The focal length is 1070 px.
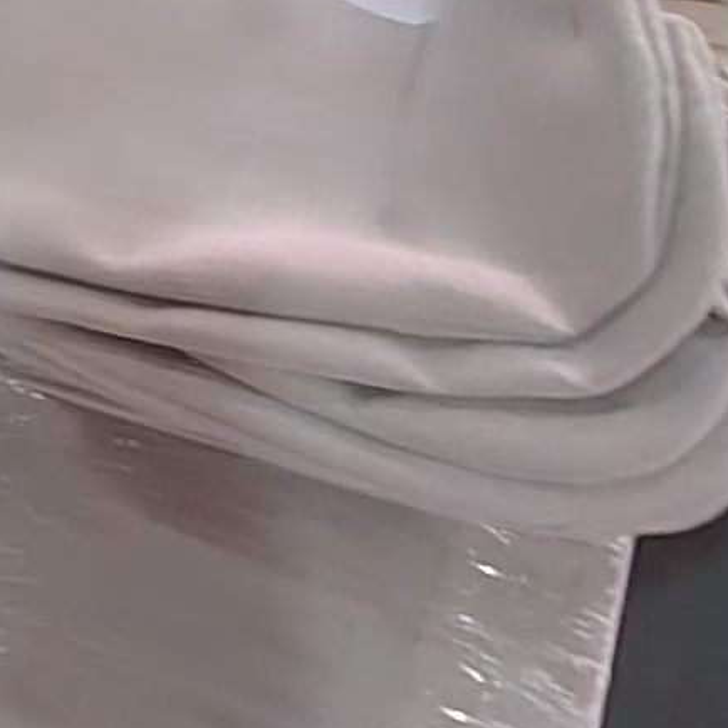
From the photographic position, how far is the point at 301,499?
2.070ft

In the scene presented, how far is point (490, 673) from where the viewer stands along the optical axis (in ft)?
2.008

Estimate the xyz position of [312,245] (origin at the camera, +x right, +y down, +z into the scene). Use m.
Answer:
(-0.024, -0.056, 0.494)

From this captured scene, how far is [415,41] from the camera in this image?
0.602m

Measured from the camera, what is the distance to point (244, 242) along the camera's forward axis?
497 mm

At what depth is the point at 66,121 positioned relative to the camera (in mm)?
515

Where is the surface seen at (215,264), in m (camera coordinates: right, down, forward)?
(-0.070, -0.048, 0.497)

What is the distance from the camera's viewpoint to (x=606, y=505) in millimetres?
468

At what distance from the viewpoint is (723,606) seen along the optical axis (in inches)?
56.12

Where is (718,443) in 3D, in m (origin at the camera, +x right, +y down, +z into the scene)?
(0.152, 0.032, 0.467)

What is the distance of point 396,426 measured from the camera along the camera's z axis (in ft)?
1.578

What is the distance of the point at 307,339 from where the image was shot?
1.614 ft
